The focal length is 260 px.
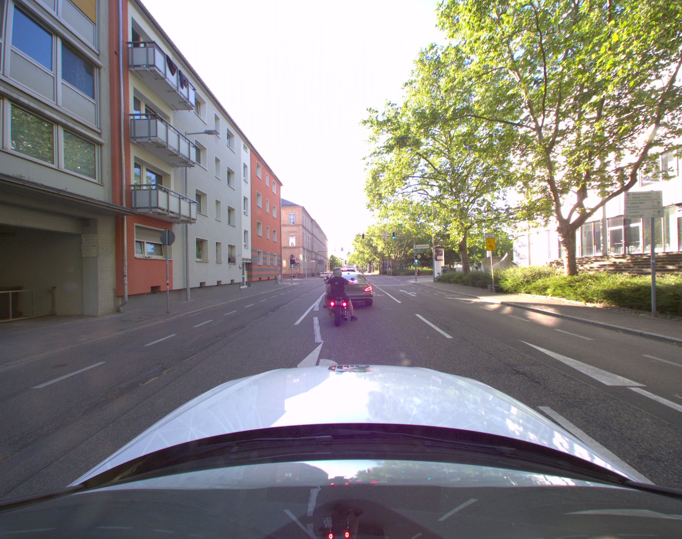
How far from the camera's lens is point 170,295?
488 inches

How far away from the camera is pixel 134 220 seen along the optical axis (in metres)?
10.2

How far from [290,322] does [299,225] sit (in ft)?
140

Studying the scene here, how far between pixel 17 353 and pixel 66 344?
0.73 m

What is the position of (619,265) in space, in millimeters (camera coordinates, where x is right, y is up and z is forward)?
(16546, 157, 15431)

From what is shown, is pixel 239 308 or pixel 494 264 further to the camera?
pixel 494 264

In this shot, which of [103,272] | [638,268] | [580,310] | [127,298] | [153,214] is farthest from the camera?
[638,268]

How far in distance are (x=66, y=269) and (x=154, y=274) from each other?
2613 millimetres

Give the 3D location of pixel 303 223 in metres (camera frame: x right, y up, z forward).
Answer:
(-8.50, 8.67, 50.89)

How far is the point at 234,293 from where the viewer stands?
697 inches

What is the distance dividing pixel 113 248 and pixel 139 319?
118 inches

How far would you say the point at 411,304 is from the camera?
10.9 metres

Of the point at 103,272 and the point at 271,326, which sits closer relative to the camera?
the point at 271,326

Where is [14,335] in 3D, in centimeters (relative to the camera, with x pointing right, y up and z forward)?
(-833, -168, 640)

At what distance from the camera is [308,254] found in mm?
55910

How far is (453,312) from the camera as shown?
8.80 m

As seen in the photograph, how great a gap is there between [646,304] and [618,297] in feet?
2.69

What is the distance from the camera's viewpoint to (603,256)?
1765 centimetres

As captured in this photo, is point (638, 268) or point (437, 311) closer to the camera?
point (437, 311)

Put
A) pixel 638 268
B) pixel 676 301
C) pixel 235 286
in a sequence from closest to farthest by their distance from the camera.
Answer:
pixel 676 301 → pixel 638 268 → pixel 235 286

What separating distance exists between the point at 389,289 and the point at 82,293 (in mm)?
16238

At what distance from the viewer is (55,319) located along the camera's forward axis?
8201 millimetres

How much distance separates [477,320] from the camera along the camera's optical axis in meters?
7.44
